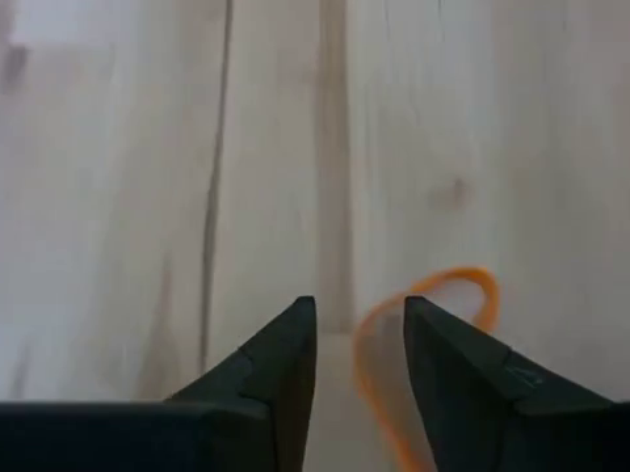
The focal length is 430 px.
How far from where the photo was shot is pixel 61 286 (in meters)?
0.134

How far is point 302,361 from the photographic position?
3.07 inches

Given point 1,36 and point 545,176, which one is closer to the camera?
point 545,176

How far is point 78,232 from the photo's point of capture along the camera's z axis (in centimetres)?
14.0

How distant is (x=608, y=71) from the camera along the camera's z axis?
5.75 inches

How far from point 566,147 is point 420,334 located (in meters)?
0.092

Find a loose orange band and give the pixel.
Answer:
(487, 294)

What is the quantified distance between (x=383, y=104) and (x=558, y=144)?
0.195 ft

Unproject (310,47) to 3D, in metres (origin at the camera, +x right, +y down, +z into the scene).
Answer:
(-0.002, -0.070, 0.157)

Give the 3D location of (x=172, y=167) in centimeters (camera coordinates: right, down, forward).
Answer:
(-4.8, -2.3, 14.5)

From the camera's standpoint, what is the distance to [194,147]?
14.7 cm

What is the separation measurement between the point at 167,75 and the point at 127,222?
0.190ft

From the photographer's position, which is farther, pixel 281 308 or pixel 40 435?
pixel 281 308

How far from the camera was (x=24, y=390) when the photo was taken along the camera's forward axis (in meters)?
0.125

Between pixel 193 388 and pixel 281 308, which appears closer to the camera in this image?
pixel 193 388

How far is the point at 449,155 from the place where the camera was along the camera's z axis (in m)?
0.140

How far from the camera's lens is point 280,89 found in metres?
0.152

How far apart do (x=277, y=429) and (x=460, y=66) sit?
13.9 cm
